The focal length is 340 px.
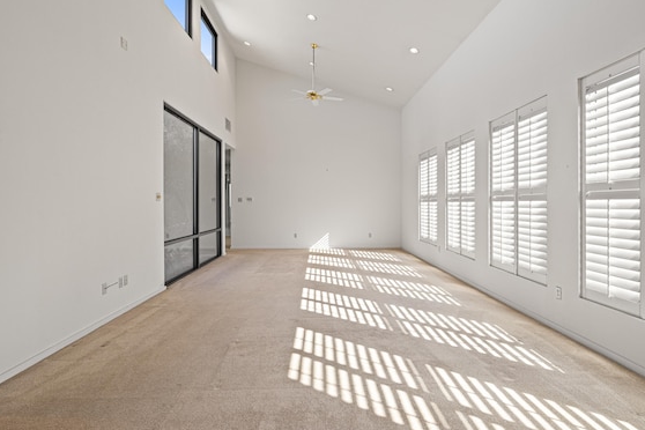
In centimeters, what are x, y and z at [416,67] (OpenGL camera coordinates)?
(178, 279, -632)

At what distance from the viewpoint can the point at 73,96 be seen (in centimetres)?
292

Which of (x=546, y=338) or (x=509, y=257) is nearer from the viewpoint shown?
(x=546, y=338)

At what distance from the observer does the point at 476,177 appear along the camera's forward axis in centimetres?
472

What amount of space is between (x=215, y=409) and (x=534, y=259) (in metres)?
3.26

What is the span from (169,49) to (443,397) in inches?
209

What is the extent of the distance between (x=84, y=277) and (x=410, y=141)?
6.98 metres

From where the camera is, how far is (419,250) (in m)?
7.61

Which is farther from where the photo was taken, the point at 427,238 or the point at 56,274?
the point at 427,238

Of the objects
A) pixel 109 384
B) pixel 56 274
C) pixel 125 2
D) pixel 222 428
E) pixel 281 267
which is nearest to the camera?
pixel 222 428

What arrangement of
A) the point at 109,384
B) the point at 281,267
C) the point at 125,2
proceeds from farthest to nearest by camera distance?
the point at 281,267, the point at 125,2, the point at 109,384

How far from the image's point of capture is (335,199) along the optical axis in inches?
358

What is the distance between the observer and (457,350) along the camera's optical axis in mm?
2772

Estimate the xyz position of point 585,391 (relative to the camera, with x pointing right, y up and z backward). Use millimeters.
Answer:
(1648, -1103, -2161)

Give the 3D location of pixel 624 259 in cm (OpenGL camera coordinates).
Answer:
(219, -32, -247)

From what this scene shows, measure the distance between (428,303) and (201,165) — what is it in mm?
4653

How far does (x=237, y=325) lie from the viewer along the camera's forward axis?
3.37m

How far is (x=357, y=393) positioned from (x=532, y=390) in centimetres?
111

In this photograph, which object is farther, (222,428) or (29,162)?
(29,162)

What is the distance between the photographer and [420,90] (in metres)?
7.26

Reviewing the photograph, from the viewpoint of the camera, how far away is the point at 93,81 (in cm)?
319

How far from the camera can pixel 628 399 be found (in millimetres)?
2062

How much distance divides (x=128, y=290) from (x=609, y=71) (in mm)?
5020
